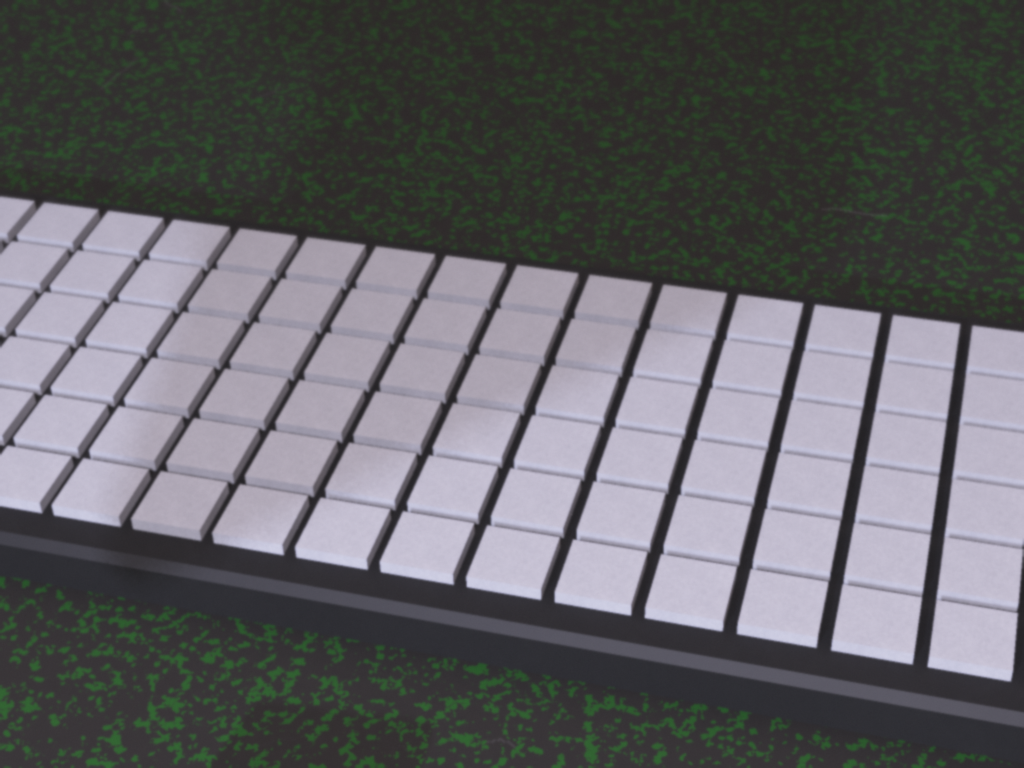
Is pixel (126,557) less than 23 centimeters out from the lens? No.
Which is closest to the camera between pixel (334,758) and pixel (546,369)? pixel (334,758)
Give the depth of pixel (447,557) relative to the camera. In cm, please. 39.0
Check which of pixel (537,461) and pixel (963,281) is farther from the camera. pixel (963,281)
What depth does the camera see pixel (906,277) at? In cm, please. 49.3
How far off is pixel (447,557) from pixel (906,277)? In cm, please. 17.0
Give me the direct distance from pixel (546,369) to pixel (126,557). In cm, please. 11.0
